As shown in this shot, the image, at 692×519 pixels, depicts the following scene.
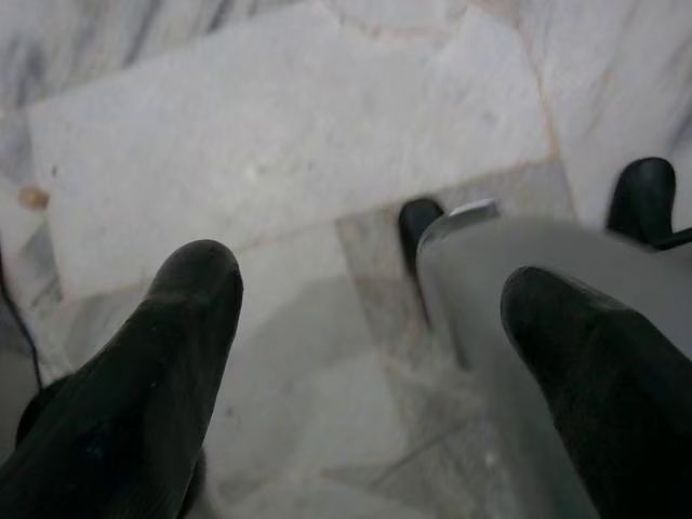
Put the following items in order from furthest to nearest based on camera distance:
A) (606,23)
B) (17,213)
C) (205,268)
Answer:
(17,213)
(606,23)
(205,268)

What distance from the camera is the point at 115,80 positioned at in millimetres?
589

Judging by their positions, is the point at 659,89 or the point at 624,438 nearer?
the point at 624,438

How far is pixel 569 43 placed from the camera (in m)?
0.546

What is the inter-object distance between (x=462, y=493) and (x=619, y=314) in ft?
2.181

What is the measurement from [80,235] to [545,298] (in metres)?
0.678

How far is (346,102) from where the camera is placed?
1.866 ft

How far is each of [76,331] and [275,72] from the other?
468 millimetres

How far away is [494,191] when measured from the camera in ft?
1.890

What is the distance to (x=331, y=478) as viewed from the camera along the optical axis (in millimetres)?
648

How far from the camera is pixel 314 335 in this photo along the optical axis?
24.31 inches

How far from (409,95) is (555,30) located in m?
0.197

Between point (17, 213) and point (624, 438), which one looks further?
point (17, 213)

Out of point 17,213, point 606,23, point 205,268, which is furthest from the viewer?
point 17,213

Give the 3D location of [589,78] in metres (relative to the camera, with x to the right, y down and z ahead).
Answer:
(0.302, -0.233, 0.550)

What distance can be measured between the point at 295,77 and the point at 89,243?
0.372m

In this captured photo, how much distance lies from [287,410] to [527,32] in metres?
0.601

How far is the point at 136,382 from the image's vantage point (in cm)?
5.8

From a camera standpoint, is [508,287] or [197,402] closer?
[197,402]

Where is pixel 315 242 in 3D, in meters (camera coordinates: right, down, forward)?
(-0.049, -0.026, 0.598)

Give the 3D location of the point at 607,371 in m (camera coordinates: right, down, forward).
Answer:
(0.041, 0.018, 0.070)

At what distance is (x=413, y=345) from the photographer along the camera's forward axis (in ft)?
2.000

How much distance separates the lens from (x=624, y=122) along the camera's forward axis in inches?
21.80
